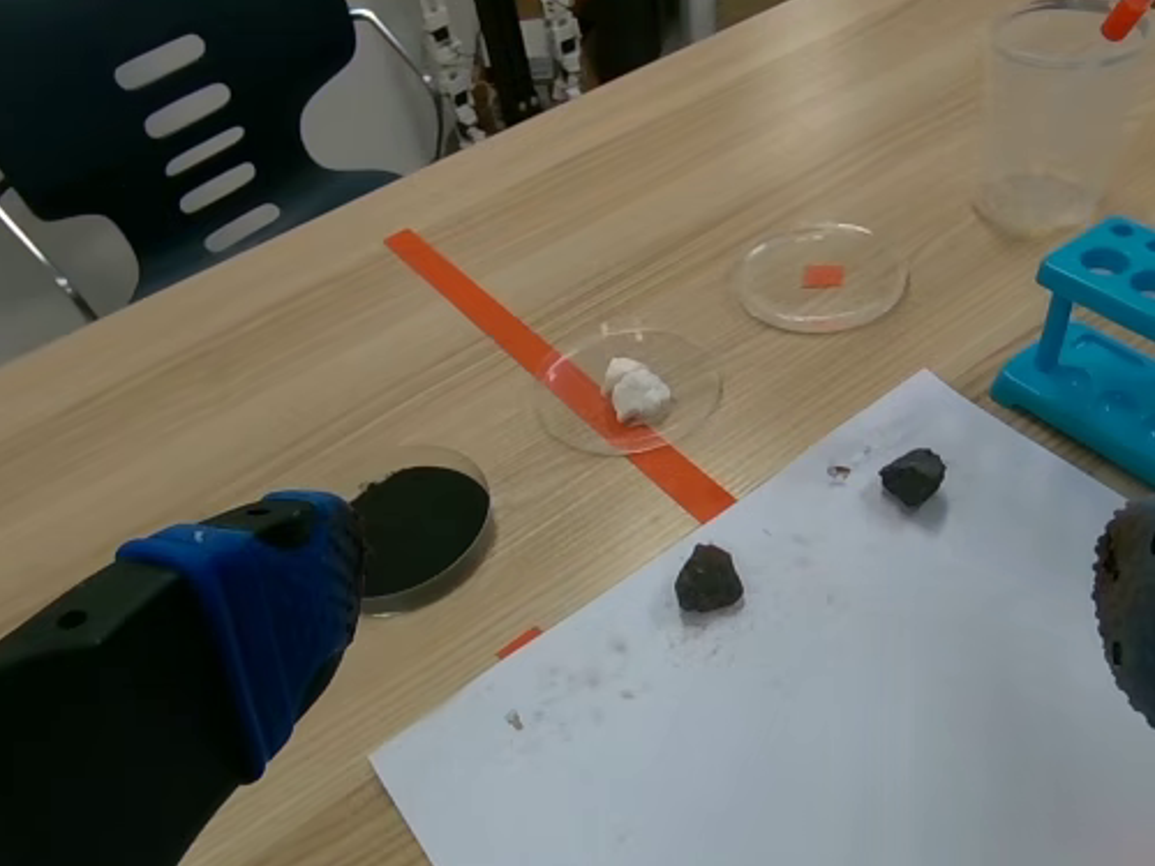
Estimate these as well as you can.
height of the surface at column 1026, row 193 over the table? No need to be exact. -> Measured up from the table, the surface at column 1026, row 193 is at 2cm.
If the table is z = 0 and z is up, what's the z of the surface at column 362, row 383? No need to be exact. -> Measured up from the table, the surface at column 362, row 383 is at 0cm.
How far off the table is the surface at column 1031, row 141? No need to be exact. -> Measured up from the table, the surface at column 1031, row 141 is at 5cm.
